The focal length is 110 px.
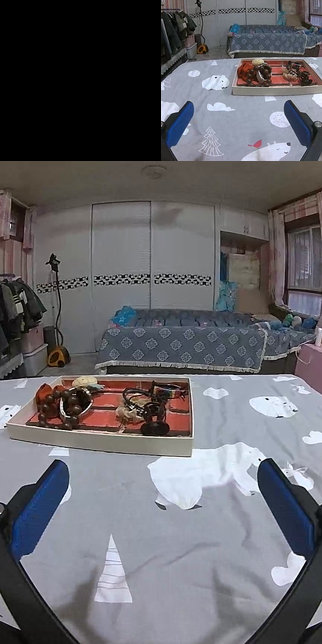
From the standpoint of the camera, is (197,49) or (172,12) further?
(197,49)

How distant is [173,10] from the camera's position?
1.705 metres

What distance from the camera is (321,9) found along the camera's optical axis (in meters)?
2.063

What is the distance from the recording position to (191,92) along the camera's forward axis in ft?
1.202

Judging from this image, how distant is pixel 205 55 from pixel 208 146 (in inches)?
116.54

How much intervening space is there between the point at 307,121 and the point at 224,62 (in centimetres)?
53.5

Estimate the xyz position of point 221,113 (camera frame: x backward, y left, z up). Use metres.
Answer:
(-0.292, 0.053, -0.093)

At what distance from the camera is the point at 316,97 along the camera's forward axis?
0.309 metres

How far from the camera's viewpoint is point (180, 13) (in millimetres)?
1766

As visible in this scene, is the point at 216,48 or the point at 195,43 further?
the point at 216,48

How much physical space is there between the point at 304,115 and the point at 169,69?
2.094m

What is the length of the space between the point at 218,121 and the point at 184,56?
8.186ft

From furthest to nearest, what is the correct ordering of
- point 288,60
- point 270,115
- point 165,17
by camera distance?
point 165,17 > point 288,60 > point 270,115

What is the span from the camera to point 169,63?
1.670 m

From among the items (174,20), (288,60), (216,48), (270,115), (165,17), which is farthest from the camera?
(216,48)

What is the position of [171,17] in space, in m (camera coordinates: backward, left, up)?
(-1.357, 1.202, 1.047)

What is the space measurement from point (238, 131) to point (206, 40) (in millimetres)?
3654

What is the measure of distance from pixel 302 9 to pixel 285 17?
72.3 centimetres

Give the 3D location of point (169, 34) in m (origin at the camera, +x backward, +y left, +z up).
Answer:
(-1.372, 1.166, 0.714)

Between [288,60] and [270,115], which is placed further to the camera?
[288,60]

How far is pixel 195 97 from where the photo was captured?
35.0 cm

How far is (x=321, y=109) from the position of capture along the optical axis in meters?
0.264

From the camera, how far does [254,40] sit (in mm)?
1557
